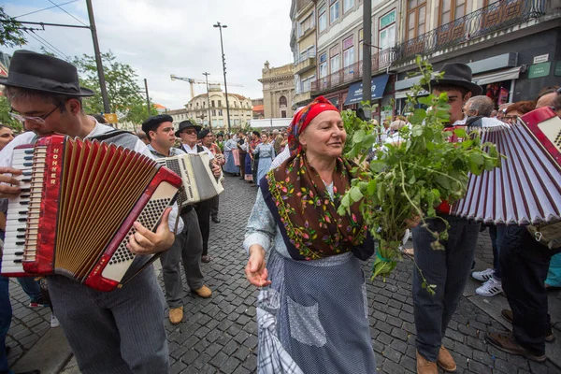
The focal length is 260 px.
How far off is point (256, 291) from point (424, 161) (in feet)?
9.71

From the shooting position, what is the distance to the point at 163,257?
9.75 ft

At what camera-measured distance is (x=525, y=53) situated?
8.80 m

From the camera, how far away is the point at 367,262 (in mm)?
4227

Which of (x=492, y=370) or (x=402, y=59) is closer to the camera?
(x=492, y=370)

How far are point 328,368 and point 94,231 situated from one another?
1.59 meters

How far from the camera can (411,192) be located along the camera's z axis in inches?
44.5

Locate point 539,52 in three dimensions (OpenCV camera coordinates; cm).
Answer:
(826, -429, 841)

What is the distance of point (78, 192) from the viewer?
1.46 metres

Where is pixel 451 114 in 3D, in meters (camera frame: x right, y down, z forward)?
(1.39, -0.59, 2.14)

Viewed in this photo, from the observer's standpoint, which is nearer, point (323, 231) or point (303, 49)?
point (323, 231)

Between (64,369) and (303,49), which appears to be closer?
(64,369)

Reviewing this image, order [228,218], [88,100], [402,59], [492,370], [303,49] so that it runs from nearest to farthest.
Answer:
[492,370] < [228,218] < [402,59] < [88,100] < [303,49]

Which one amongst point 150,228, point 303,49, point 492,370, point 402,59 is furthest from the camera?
point 303,49

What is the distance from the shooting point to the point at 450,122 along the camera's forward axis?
2174 mm

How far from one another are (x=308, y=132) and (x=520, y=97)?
36.9 ft

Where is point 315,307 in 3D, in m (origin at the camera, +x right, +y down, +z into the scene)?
(0.21, 0.73, 1.60)

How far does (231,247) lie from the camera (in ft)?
16.1

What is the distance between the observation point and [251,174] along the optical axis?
39.2ft

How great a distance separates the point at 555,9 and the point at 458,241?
34.1ft

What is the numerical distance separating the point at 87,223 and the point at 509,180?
8.61 ft

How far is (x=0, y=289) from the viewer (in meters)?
2.32

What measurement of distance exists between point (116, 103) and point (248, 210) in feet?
46.9
